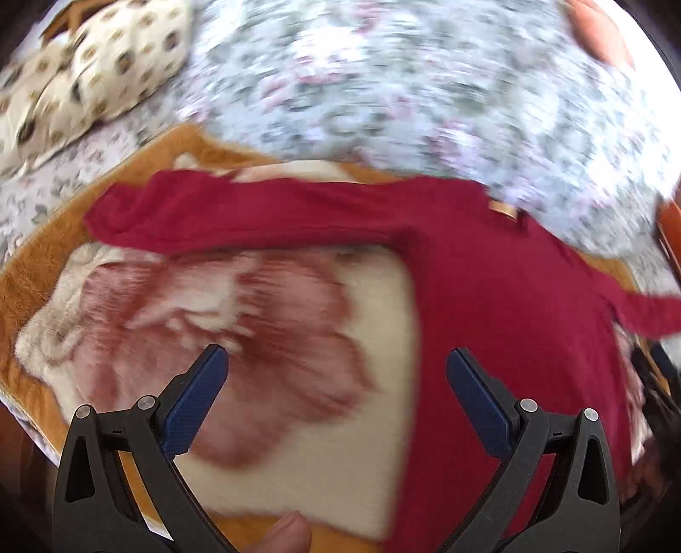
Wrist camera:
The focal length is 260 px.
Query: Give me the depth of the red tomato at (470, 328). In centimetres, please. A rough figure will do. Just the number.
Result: not in this picture
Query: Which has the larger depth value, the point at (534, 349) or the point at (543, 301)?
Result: point at (543, 301)
